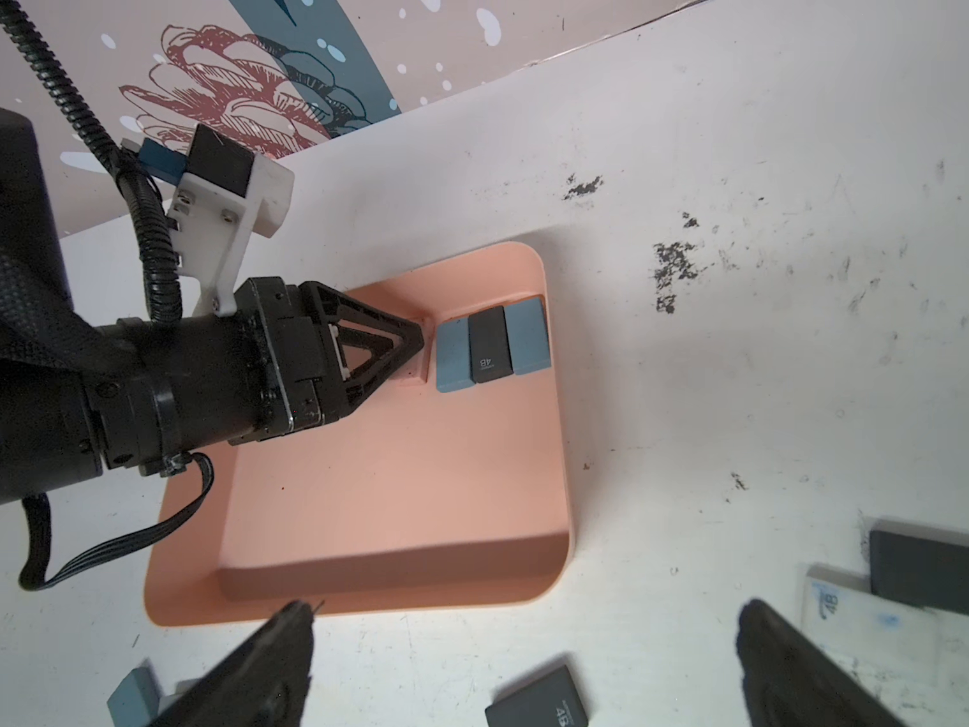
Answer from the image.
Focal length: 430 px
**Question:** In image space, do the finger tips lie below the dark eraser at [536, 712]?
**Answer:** no

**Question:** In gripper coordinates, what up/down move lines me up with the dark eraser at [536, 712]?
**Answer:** 13.6 cm down

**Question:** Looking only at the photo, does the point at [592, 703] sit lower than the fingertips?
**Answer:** yes

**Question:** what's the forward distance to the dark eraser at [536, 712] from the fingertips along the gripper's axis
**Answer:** 5.5 cm

